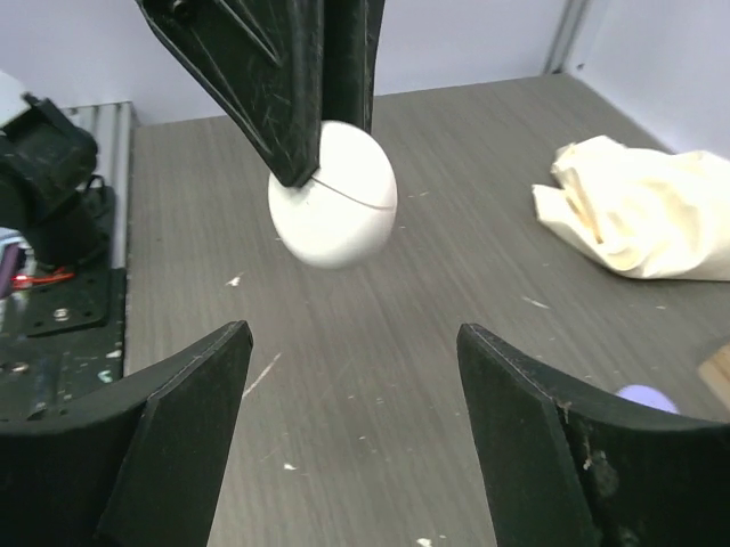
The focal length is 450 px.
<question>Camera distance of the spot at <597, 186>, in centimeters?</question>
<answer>Estimated at 47.5 centimeters.</answer>
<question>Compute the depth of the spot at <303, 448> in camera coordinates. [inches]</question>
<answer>Maybe 13.1 inches.</answer>
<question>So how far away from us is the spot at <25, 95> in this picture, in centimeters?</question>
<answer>The camera is 34.1 centimeters from the spot at <25, 95>.</answer>
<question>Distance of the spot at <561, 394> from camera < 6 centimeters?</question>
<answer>no</answer>
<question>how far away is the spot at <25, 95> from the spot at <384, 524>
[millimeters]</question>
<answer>About 414 millimeters.</answer>
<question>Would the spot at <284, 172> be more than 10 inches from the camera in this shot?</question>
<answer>no</answer>
